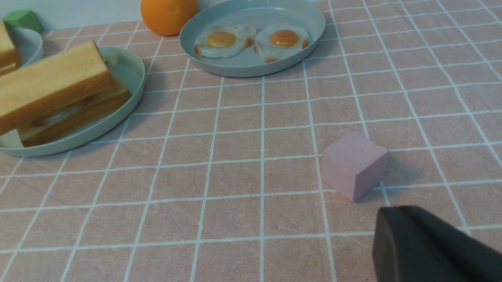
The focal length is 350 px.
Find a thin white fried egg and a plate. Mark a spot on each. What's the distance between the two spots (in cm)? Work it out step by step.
Thin white fried egg: at (224, 41), depth ≈ 46.3 cm
Plate: at (260, 13), depth ≈ 52.0 cm
Gap in the image plane ≈ 7.6 cm
Depth gap = 52.0 − 46.3 = 5.7 cm
Straight-line distance = √(gap in the image plane² + depth gap²) = √(7.6² + 5.7²) = 9.5 cm
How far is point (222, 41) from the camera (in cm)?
46.4
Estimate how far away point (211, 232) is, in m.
0.273
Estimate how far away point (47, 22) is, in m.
0.572
